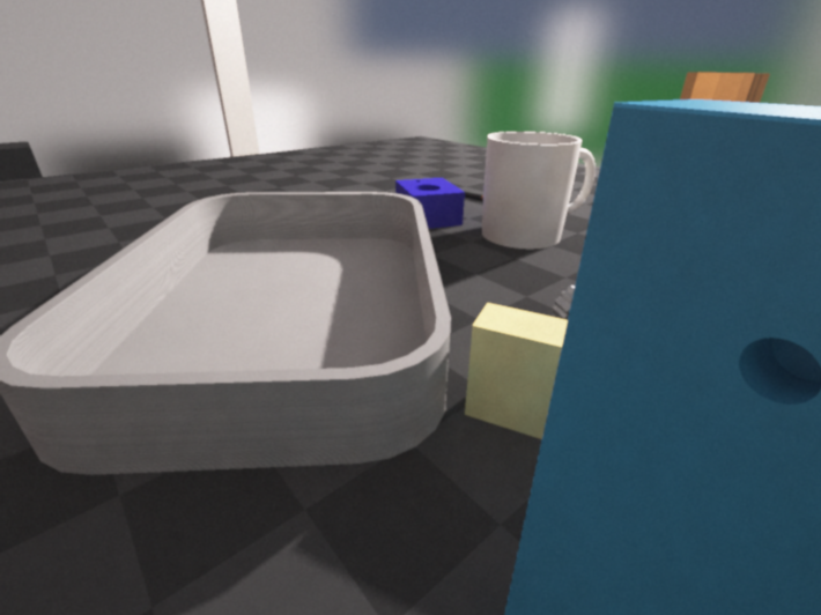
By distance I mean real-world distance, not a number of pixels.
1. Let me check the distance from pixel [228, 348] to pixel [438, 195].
about 30 cm
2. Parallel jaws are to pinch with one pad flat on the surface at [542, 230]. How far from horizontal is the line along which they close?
about 3 degrees
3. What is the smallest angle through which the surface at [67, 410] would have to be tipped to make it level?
about 90 degrees
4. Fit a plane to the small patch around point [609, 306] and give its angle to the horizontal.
about 90 degrees
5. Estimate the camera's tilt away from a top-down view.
about 61 degrees
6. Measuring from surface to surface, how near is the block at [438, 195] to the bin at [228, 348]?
about 4 cm
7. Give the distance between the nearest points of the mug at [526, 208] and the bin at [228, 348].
about 8 cm
